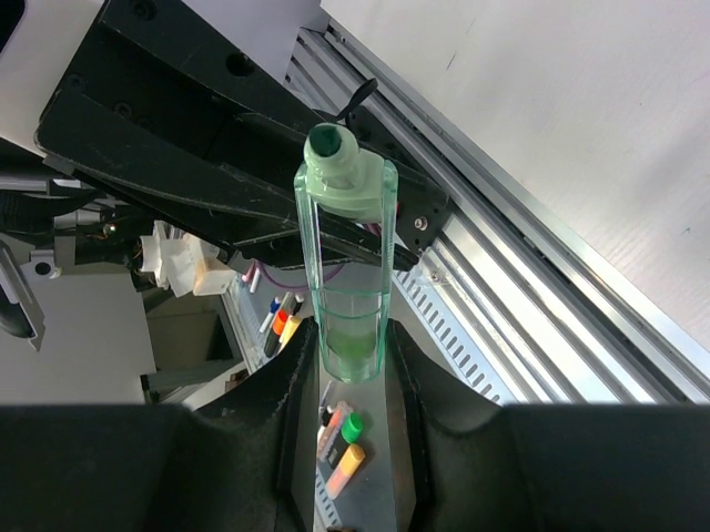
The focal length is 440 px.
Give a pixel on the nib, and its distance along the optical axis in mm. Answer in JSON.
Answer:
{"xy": [328, 142], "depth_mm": 92}

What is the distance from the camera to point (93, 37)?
14.0 cm

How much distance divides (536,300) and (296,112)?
0.266m

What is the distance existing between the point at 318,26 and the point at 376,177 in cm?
62.3

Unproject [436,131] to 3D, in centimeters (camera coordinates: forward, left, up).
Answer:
(43.6, -7.7, 14.0)

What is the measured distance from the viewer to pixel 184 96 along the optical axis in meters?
0.154

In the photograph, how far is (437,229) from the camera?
1.377 feet

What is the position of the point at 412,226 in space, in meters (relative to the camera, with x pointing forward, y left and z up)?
(0.438, -0.053, 0.044)

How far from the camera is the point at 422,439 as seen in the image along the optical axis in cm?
6.6

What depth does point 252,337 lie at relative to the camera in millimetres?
819

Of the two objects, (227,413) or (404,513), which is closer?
(227,413)

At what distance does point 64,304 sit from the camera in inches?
83.18

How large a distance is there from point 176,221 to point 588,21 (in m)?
0.307

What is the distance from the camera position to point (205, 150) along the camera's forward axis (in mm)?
165

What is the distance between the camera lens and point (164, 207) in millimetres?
165

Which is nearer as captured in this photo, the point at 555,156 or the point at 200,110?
the point at 200,110

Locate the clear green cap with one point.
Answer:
(346, 277)

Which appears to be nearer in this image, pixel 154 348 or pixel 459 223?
pixel 459 223

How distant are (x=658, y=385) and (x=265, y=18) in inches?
24.93
